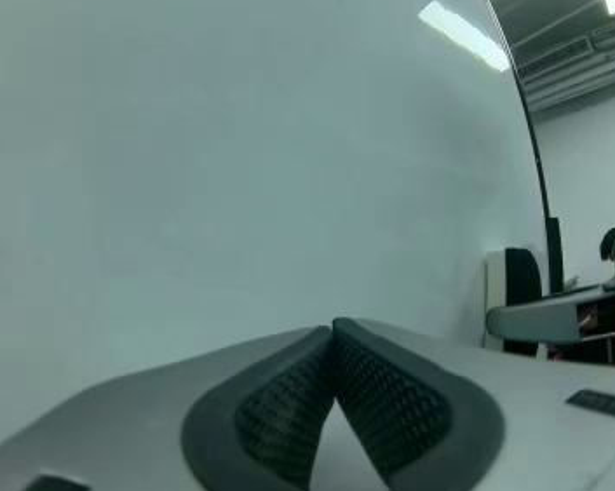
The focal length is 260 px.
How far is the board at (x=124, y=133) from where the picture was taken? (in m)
0.100

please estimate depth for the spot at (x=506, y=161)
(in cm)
25.2

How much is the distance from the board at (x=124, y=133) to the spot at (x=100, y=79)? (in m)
0.032

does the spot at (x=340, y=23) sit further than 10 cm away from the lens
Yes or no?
yes

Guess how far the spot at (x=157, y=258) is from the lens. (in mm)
108

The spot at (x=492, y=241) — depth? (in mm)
223

